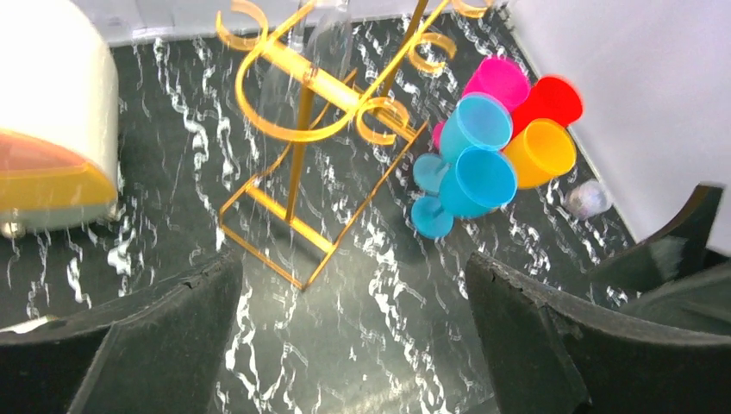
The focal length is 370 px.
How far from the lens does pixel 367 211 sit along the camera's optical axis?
0.593 metres

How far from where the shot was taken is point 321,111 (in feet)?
2.058

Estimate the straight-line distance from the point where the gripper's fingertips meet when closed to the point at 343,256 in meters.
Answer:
0.411

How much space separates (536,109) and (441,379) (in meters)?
0.422

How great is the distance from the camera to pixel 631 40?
67.1cm

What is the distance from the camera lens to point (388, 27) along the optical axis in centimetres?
74.6

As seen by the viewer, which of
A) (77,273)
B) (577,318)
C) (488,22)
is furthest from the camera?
(488,22)

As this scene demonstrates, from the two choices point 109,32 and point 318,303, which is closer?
point 318,303

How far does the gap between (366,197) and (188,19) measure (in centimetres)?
41.5

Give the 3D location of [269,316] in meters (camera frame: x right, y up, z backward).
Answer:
(-0.121, -0.142, -0.503)

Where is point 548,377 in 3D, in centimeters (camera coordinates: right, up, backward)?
(4.3, -3.8, -8.4)

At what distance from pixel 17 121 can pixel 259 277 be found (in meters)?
0.308

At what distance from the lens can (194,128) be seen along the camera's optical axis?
1.863ft

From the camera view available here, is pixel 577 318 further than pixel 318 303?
No

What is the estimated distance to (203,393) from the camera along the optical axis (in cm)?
11.2

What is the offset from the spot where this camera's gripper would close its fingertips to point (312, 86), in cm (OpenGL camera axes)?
(-2.9, 10.3, -10.6)

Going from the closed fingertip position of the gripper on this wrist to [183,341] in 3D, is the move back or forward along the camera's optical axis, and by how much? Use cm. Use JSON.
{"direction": "back", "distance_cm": 5.1}

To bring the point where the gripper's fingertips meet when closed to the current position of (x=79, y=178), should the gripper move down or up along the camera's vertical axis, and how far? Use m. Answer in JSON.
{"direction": "up", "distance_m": 0.048}

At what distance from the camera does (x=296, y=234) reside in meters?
0.551

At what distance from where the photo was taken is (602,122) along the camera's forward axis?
75.8cm

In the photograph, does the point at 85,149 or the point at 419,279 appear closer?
the point at 85,149

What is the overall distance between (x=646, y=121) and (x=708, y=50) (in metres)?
0.133

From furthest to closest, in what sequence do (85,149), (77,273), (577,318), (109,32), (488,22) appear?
(488,22) → (109,32) → (77,273) → (85,149) → (577,318)

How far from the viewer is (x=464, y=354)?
552mm

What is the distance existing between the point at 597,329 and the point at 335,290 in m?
0.484

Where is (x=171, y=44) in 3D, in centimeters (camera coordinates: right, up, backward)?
(-30.9, 27.4, -60.9)

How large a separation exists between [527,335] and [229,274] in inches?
3.82
